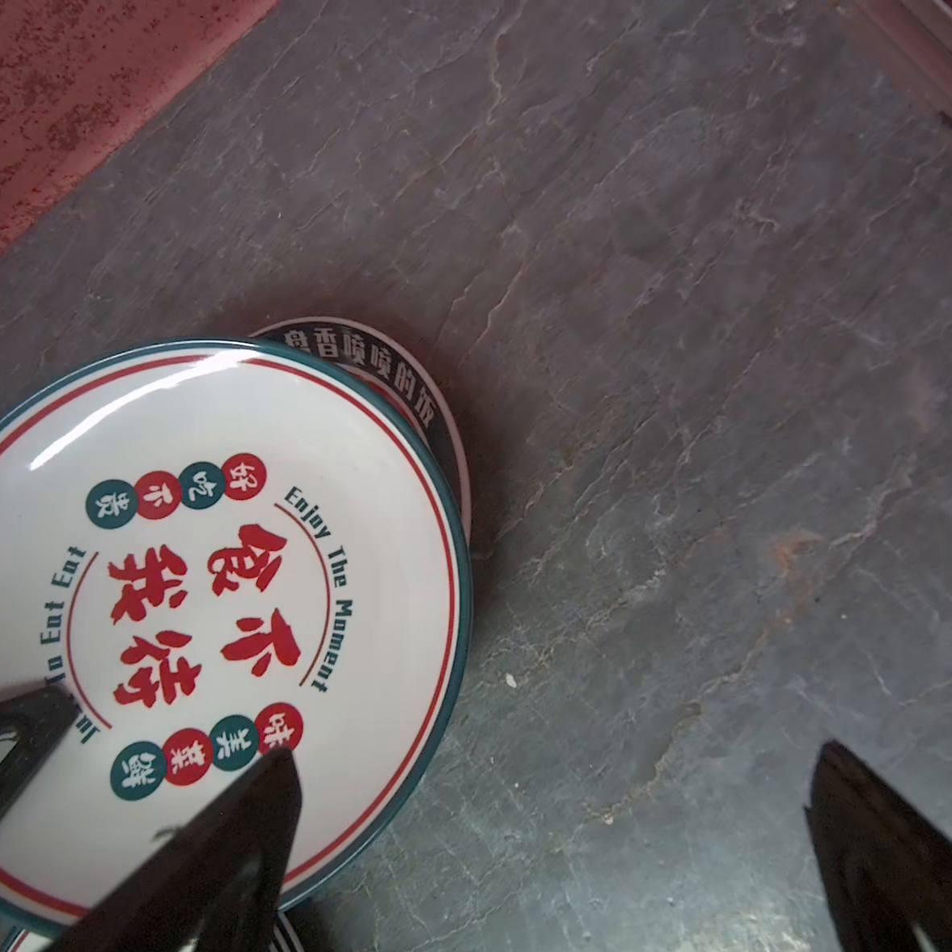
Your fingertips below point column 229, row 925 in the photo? No.
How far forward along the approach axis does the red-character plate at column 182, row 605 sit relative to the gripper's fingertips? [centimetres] 11.1 centimetres from the fingertips.
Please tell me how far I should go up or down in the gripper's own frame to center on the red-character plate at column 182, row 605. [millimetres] It's 54 millimetres down in the gripper's frame.
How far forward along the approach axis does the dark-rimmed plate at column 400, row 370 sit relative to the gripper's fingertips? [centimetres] 19.4 centimetres from the fingertips.
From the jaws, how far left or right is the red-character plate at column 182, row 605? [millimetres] That's 142 millimetres left.
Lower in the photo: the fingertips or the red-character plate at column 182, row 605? The fingertips are lower in the photo.
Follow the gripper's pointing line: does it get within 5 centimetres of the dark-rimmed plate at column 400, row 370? no
